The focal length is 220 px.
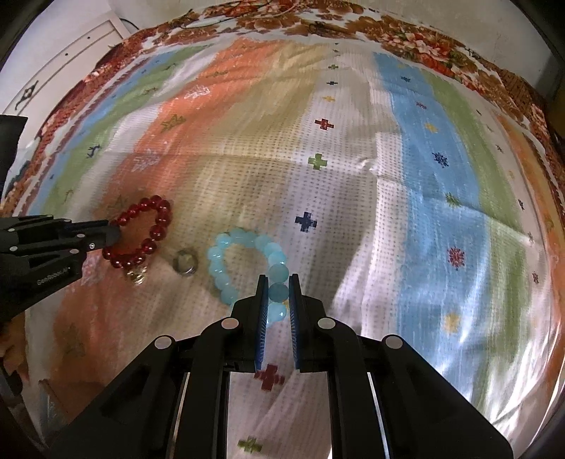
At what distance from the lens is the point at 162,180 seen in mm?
190

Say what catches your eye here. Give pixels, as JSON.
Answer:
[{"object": "blue bracelet", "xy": [219, 257]}]

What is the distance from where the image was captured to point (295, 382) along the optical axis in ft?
0.383

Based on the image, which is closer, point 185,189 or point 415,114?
point 185,189

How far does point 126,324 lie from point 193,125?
223 millimetres

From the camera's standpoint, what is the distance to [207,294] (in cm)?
14.4

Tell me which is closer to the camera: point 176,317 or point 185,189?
point 176,317

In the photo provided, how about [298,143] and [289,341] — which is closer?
[289,341]

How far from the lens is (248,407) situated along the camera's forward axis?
0.357 feet

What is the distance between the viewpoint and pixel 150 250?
156 millimetres

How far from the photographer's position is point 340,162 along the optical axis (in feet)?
0.594

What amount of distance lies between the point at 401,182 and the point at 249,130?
158 millimetres

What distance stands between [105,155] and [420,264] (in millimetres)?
390

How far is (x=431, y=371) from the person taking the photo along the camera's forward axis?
47mm

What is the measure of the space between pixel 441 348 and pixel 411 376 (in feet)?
0.384

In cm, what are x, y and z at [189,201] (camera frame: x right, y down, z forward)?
(-8.0, -2.6, 17.6)

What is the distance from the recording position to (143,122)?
23.8 centimetres

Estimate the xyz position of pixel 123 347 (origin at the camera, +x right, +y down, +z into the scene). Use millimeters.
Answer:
(-130, 95, 123)
